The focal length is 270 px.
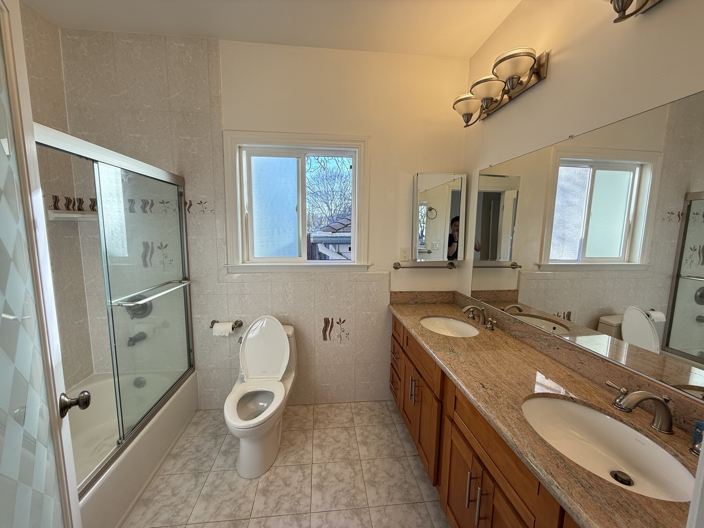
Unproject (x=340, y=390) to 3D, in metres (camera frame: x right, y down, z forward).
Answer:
(-0.10, 1.08, 2.26)

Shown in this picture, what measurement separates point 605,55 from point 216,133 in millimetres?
2203

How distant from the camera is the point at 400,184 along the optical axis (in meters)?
2.11

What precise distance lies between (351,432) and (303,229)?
1.59 meters

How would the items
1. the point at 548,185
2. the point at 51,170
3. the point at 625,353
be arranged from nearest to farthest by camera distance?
the point at 625,353 < the point at 548,185 < the point at 51,170

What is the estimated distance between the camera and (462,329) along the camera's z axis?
1.79 metres

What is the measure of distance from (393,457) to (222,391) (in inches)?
56.1

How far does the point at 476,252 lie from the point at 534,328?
2.31 ft

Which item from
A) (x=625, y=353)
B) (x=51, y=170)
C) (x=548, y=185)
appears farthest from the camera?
(x=51, y=170)

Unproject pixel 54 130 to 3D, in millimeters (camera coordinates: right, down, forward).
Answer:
(-1216, -545, 1083)

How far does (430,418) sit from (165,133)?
100 inches

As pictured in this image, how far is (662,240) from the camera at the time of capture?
88cm

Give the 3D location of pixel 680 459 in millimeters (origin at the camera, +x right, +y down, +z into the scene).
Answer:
(868, 517, 702)

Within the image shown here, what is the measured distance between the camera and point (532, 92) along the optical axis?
145cm

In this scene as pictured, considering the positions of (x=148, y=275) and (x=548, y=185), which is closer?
(x=548, y=185)

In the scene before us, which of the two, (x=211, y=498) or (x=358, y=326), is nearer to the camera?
(x=211, y=498)

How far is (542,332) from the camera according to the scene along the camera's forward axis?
1358 mm

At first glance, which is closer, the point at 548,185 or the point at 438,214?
the point at 548,185

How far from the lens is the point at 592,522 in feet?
1.81

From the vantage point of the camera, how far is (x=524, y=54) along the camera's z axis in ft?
4.26

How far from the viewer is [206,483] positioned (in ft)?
5.09

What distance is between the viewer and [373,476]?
1.59 m

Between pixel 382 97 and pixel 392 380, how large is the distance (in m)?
2.23
